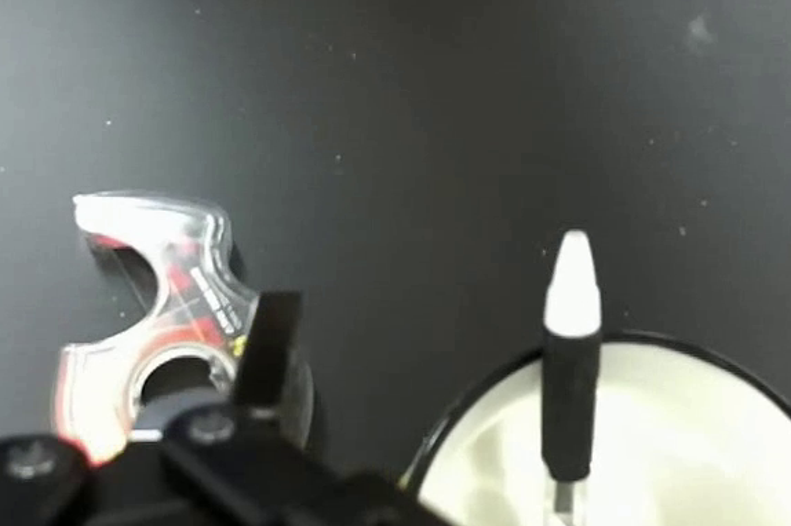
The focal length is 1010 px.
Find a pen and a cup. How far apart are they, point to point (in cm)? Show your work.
Pen: at (569, 402), depth ≈ 19.5 cm
Cup: at (718, 455), depth ≈ 20.2 cm
Offset in the image plane ≈ 3.3 cm
Depth offset = 20.2 − 19.5 = 0.7 cm
Distance = √(offset in the image plane² + depth offset²) = √(3.3² + 0.7²) = 3.4 cm
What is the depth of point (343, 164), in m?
0.306
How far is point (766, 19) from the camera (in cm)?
34.9
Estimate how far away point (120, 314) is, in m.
0.280
